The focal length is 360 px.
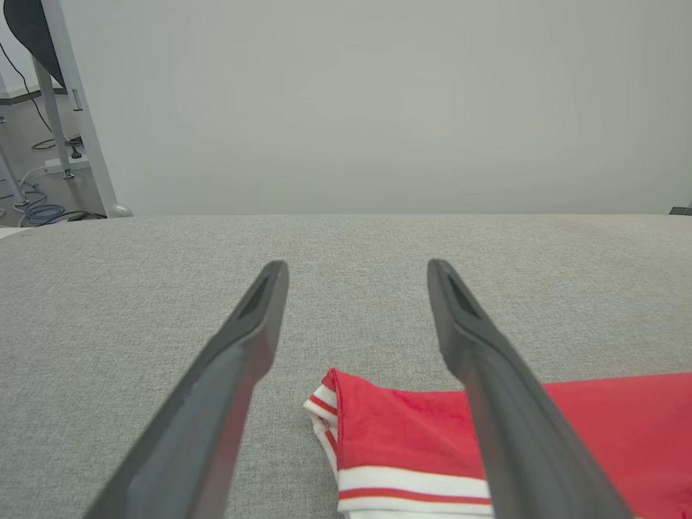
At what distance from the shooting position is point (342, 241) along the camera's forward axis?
38.5 centimetres

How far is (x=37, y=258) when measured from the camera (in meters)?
0.346

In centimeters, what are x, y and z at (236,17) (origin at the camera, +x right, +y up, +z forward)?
(-16.4, 36.3, 51.0)

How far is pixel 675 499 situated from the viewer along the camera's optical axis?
17.9 cm

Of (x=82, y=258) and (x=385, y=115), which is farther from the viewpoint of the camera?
(x=385, y=115)

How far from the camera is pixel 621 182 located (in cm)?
69.6

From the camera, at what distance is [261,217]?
1.437 ft

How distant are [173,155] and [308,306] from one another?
49.7 centimetres

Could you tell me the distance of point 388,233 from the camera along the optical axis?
411mm

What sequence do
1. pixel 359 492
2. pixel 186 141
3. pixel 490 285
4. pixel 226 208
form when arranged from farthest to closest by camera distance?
pixel 226 208 > pixel 186 141 > pixel 490 285 > pixel 359 492

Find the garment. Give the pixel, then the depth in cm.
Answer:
(403, 433), 18.6 cm

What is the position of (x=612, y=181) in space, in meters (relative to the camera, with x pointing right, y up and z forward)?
(0.533, 0.157, 0.693)

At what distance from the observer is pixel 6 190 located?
127.8cm

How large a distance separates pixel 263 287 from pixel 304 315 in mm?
195

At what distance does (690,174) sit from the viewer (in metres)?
0.691

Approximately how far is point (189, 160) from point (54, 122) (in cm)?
102.7

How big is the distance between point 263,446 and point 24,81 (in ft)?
10.226

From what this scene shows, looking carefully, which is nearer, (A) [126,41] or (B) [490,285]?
(B) [490,285]
